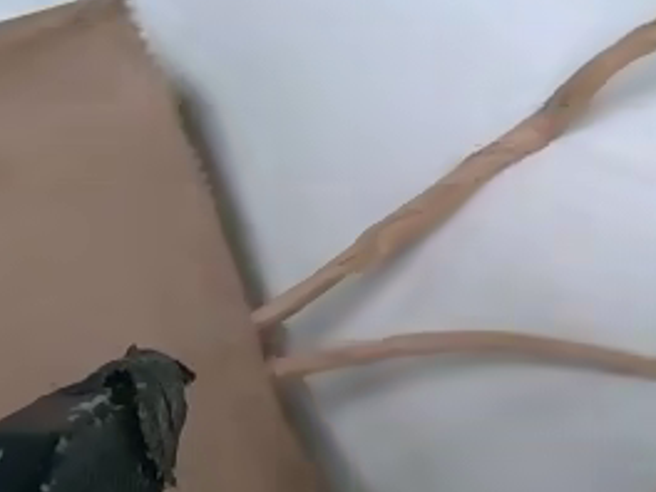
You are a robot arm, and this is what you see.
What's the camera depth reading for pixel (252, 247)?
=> About 16.4 cm
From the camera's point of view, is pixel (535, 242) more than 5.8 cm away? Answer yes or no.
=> Yes
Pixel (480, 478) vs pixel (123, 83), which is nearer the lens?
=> Pixel (480, 478)
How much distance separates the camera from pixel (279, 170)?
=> About 16.7 cm
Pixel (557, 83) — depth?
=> About 15.1 cm
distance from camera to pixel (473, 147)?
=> About 15.4 cm
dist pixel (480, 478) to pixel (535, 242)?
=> About 3.6 cm
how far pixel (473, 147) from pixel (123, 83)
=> About 7.0 cm
